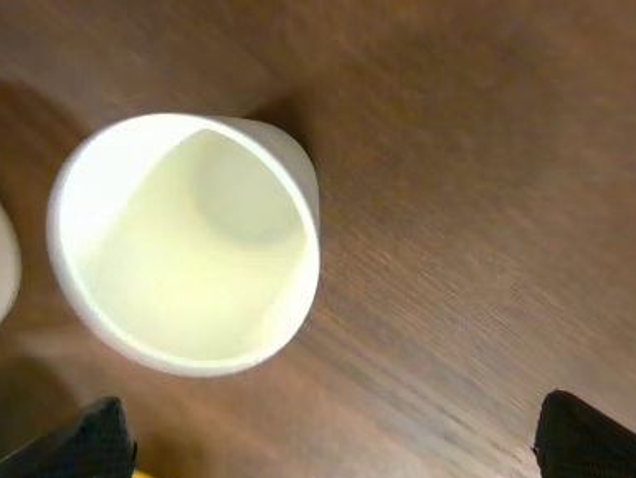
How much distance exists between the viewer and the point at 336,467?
0.917ft

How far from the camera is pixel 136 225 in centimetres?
19.6

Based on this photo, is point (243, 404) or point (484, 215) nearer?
point (484, 215)

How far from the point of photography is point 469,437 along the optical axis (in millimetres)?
265

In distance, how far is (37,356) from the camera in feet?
0.925

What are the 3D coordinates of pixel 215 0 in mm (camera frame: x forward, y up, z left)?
(222, 99, 42)

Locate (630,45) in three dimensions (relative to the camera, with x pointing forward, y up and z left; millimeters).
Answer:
(207, 77, -125)

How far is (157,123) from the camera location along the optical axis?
153mm

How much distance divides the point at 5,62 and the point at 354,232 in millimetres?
172

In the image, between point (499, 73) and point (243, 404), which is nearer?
point (499, 73)

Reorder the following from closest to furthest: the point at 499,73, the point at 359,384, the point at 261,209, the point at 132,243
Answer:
1. the point at 132,243
2. the point at 499,73
3. the point at 261,209
4. the point at 359,384

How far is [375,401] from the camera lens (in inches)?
10.46

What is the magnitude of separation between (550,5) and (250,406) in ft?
0.749

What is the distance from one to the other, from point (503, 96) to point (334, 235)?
0.094 m

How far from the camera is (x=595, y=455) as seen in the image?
0.243ft

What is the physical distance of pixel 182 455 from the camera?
0.948 feet

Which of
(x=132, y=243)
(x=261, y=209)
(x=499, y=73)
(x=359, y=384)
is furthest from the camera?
(x=359, y=384)

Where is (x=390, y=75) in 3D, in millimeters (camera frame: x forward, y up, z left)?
(222, 68, -31)

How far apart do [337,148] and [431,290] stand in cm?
7.8

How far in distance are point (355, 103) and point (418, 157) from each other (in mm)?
36

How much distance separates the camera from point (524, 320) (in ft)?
0.802

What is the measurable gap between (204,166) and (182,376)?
112 mm
